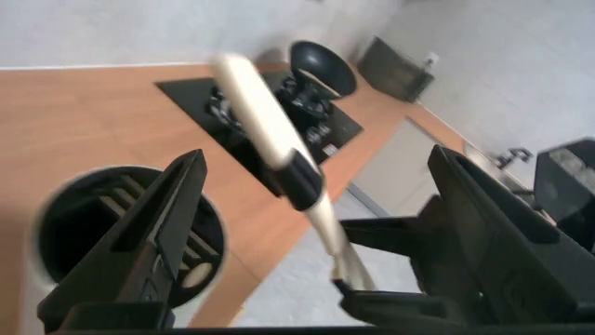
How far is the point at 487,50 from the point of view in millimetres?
1847

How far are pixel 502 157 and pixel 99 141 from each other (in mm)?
2193

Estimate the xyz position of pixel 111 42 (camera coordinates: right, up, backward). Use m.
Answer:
(-0.437, 0.302, -0.703)

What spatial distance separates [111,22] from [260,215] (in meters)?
0.543

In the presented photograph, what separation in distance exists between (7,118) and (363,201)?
6.610ft

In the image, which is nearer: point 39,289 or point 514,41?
point 39,289

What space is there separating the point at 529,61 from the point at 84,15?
2149 millimetres

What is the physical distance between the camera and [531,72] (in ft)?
5.768

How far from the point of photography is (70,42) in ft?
2.065

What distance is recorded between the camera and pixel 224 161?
0.707 meters

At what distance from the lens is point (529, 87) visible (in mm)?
1784

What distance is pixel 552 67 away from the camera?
5.580 feet

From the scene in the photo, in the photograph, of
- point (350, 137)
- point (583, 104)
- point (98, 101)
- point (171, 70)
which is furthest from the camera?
point (583, 104)

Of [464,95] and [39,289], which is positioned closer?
[39,289]

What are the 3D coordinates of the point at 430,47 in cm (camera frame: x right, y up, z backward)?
(89.6, 82.6, -201.6)

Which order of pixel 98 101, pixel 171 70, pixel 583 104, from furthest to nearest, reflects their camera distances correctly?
pixel 583 104 > pixel 171 70 > pixel 98 101

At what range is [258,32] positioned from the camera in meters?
1.076

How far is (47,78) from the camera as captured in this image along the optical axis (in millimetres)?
596

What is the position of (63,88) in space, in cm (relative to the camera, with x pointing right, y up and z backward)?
(-46.7, 16.5, -59.9)

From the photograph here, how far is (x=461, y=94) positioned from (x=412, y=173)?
61.3cm

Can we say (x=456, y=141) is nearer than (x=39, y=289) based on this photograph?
No

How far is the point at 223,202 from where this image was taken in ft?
1.977

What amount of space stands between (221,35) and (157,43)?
22.0 centimetres
